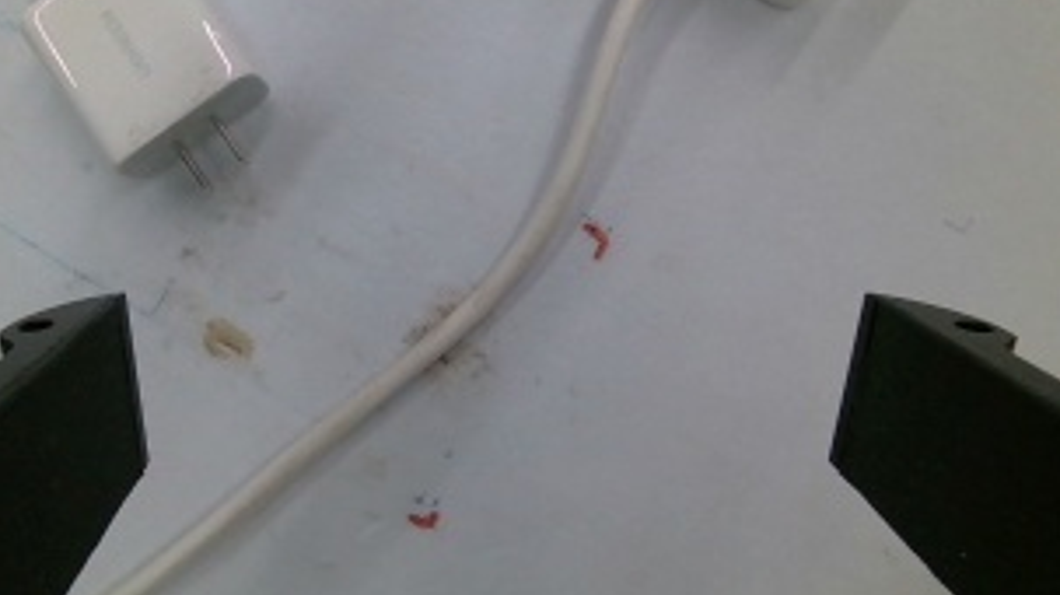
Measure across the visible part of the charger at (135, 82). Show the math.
Actual size ≈ 4.3 cm
Edges: (85, 117), (221, 25)
Size in pixels = sqrt((221 - 85)^2 + (117 - 25)^2) = 164 px
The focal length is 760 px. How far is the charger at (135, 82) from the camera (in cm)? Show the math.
Depth = focal length * actual size / size in pixels = 760 * 4.3 / 164 = 19.9 cm
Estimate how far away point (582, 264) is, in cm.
22.1
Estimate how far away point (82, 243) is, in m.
0.228
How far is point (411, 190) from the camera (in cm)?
22.2
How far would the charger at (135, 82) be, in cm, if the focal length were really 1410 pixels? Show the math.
Depth = focal length * actual size / size in pixels = 1410 * 4.3 / 164 = 37.0 cm
